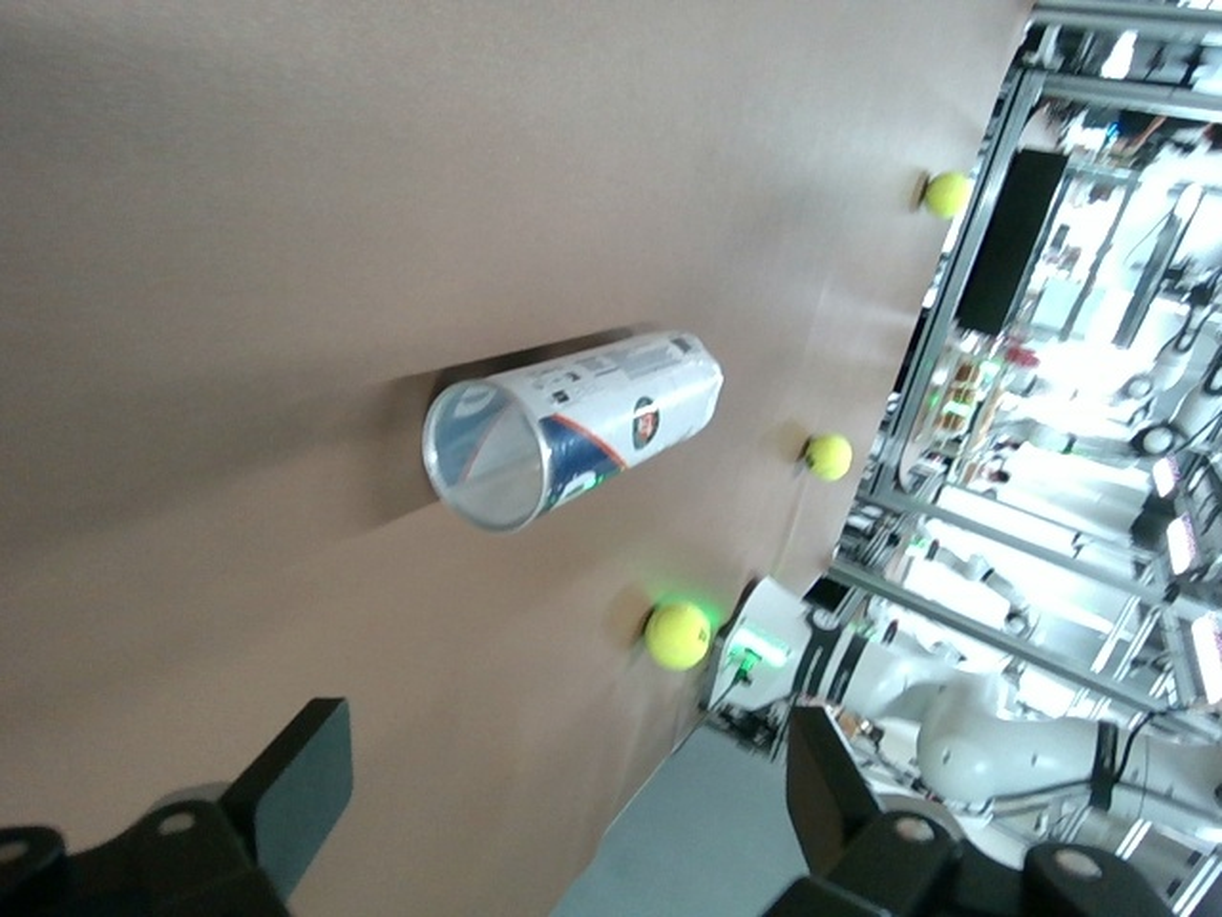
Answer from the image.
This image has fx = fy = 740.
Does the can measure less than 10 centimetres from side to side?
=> Yes.
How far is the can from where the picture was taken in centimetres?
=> 34.9
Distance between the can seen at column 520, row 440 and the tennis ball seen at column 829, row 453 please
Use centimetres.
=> 81.2
